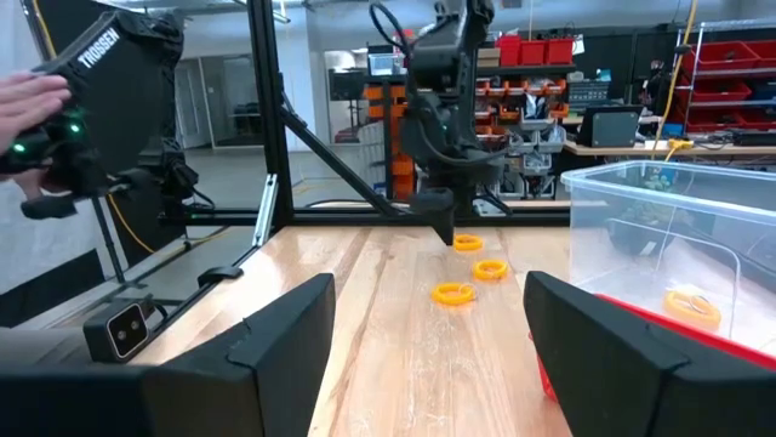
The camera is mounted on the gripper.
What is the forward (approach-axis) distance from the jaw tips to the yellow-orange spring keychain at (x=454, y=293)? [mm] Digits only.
350

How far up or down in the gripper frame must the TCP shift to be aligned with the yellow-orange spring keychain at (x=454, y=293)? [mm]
down 211

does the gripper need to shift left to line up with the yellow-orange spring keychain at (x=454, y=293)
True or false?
false

